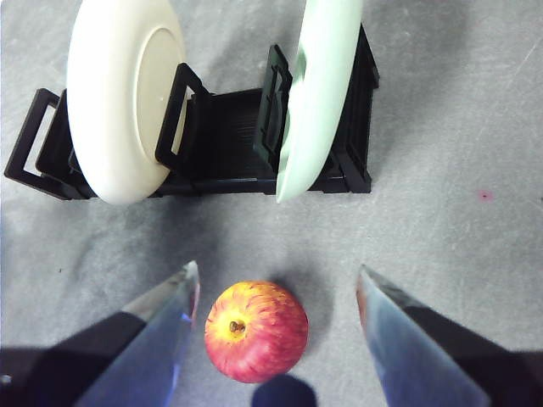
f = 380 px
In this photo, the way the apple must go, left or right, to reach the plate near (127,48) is left.
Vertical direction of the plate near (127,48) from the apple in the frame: up
